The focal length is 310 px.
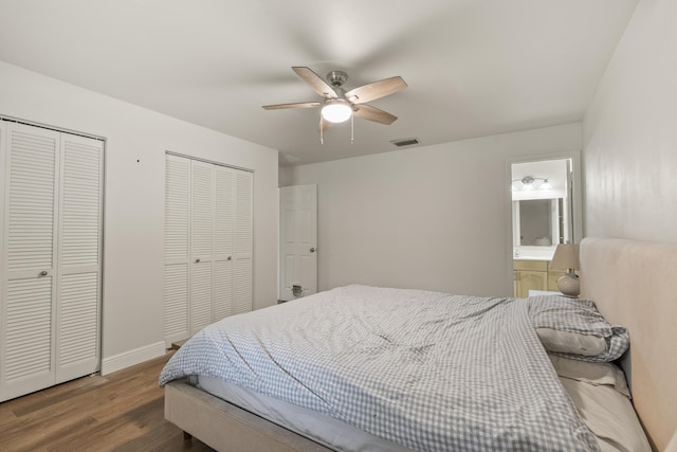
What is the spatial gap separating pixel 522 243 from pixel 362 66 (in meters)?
4.04

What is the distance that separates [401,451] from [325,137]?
10.9 feet

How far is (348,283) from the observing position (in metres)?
4.77

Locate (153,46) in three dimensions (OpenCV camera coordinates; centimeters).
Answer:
(-116, -113, 197)

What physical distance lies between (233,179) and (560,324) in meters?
3.45

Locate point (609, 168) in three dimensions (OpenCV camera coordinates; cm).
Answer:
(181, -38, 210)

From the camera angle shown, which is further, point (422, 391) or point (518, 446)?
point (422, 391)

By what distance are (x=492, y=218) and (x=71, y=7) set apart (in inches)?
156

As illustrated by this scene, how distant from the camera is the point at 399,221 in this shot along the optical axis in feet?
14.3

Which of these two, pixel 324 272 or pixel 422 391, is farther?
pixel 324 272

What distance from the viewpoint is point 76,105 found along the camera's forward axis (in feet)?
8.25

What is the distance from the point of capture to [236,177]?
3.86 meters

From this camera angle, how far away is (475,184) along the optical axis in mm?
3844

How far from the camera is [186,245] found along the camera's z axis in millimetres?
3344

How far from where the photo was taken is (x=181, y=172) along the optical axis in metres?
3.31

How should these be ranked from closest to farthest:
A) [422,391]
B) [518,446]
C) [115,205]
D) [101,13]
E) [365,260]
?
[518,446]
[422,391]
[101,13]
[115,205]
[365,260]

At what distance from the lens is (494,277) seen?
3.67m

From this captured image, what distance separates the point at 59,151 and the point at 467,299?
347 centimetres

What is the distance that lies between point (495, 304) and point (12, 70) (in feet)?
12.7

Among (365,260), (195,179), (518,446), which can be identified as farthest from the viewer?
(365,260)

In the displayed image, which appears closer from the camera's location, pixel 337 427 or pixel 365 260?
pixel 337 427

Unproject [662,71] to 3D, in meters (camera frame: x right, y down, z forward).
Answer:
(1.34, -0.64, 1.30)

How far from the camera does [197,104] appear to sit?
2.84 m
